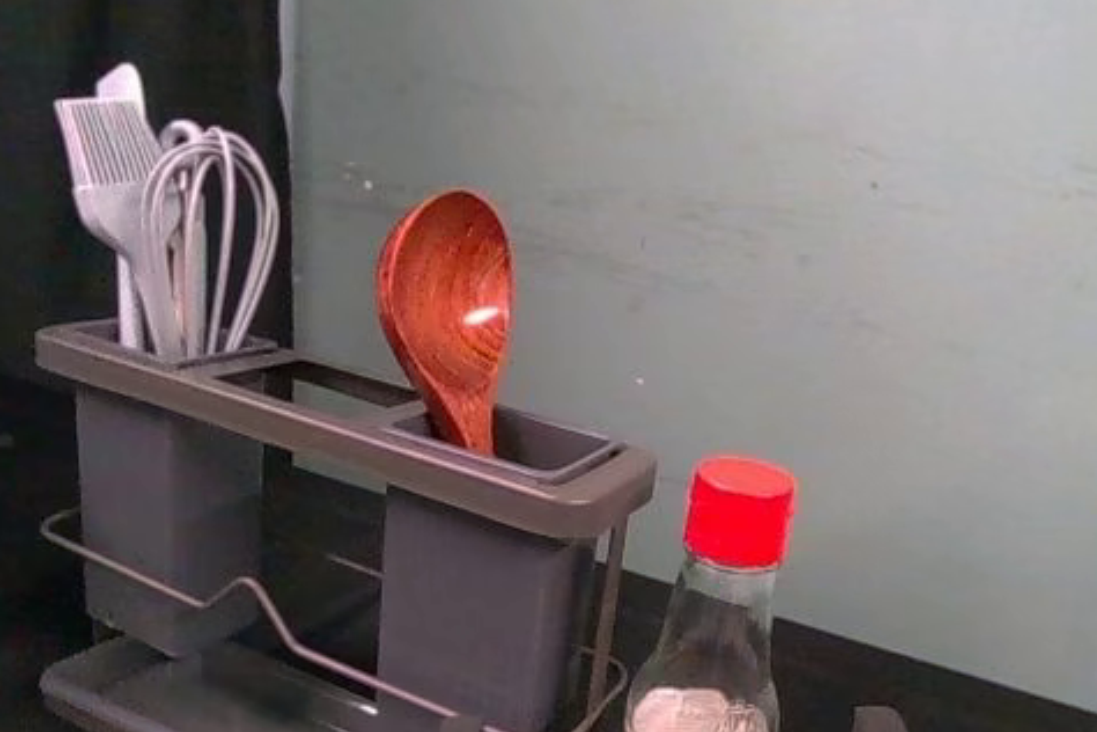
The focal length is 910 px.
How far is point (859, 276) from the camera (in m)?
0.78
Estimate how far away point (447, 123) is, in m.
0.89
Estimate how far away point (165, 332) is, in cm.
33.9
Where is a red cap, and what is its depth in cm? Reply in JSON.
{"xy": [739, 513], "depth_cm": 24.7}
